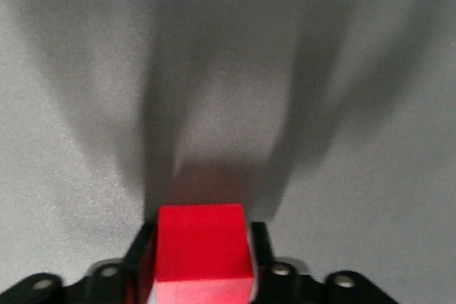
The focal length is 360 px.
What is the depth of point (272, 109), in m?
0.127
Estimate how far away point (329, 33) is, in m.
0.113
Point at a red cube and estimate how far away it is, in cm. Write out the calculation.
Pixel: (205, 276)
Edges: (156, 268), (252, 265)
Apparent size = √((252 − 156)² + (268 − 265)²) = 96 px
Real size ≈ 3.4 cm
Distance = focal length × real size ÷ apparent size = 360 × 3.4 ÷ 96 = 12.8 cm
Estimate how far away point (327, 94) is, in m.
0.126
